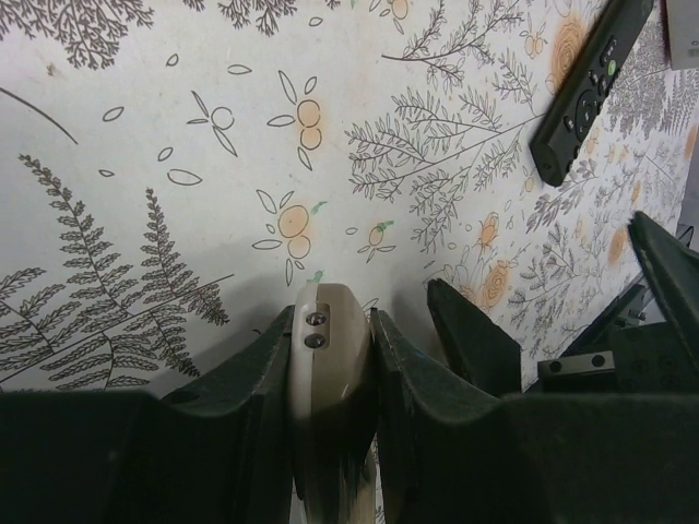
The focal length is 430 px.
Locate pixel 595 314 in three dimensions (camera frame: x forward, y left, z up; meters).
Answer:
(0.407, -0.244, -0.047)

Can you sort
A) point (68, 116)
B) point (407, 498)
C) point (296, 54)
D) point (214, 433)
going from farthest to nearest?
point (296, 54) > point (68, 116) > point (407, 498) > point (214, 433)

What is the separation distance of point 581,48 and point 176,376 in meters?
0.29

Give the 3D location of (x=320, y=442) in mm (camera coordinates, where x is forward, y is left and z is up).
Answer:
(96, 5, -40)

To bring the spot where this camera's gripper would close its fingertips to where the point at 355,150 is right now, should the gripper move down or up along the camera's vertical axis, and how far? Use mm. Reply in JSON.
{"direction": "up", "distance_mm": 61}

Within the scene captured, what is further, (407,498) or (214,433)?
(407,498)

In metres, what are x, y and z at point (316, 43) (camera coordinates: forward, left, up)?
(0.139, 0.008, 0.073)

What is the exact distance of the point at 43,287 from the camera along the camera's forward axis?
0.10m

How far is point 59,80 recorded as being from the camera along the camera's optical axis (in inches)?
3.82

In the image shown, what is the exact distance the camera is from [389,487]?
8.6 cm

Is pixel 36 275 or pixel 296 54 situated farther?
pixel 296 54

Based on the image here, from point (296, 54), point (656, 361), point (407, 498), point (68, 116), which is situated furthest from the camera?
point (656, 361)

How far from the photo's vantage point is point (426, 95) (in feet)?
0.59

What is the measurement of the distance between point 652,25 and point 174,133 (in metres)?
0.39

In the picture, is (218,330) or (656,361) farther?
(656,361)

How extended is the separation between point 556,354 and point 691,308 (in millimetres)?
257

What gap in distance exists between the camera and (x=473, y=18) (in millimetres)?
187

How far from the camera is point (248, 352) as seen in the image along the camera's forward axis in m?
0.10

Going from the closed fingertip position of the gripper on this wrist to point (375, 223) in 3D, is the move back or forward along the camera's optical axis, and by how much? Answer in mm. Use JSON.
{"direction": "forward", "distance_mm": 27}

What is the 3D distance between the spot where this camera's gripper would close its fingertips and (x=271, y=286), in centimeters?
2.5

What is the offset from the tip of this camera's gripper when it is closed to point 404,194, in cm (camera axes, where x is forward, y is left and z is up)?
(3.5, -2.9, 4.9)

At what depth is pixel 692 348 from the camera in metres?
0.12

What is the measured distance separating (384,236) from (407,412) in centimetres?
12.3

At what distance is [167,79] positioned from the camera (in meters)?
0.11

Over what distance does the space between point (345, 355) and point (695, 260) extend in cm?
12.5

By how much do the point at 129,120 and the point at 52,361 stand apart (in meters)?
0.07

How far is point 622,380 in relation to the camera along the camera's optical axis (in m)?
0.18
